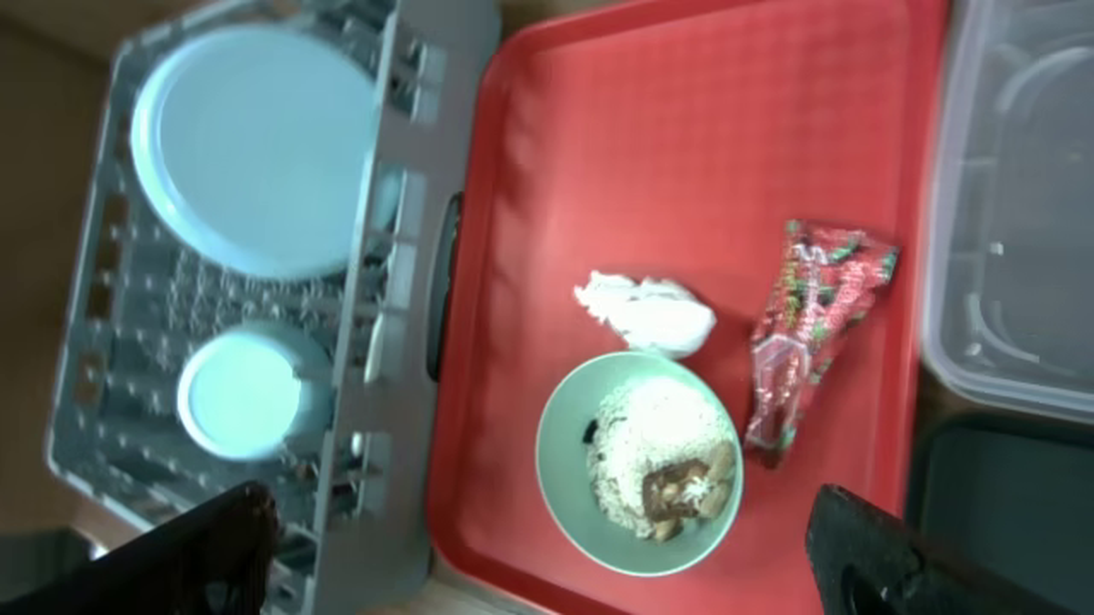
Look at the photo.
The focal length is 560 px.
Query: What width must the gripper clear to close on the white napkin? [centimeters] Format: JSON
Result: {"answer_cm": 4.3}
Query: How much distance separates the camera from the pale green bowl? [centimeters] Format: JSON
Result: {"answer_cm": 31.1}
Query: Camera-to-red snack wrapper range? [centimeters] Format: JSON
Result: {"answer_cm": 29.4}
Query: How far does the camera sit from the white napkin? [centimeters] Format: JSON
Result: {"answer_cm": 32.3}
